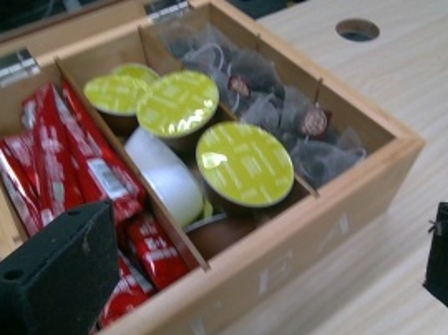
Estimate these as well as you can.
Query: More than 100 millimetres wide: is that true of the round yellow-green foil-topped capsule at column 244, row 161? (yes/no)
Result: no
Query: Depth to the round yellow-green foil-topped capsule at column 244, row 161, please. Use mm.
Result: 189 millimetres
